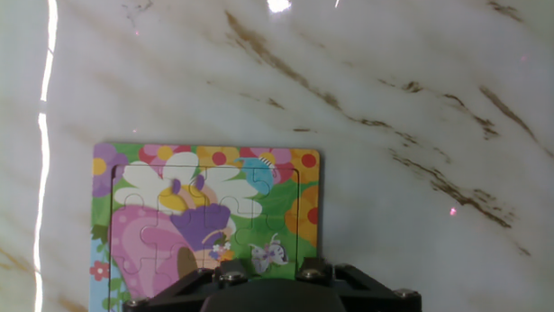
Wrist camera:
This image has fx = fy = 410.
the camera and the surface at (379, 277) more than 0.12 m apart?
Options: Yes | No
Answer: Yes
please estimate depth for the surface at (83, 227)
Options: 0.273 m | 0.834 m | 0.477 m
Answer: 0.273 m
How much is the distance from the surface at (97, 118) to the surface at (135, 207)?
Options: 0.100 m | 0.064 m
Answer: 0.064 m
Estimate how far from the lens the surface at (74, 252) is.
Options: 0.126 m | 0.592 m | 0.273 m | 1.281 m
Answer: 0.273 m
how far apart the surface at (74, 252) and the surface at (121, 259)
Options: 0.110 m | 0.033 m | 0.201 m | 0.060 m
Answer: 0.033 m
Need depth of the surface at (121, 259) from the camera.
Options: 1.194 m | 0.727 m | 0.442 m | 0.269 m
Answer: 0.269 m
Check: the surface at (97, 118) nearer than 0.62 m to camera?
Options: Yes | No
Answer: Yes
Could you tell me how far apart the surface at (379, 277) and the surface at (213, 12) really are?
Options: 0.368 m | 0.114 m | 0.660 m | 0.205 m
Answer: 0.205 m
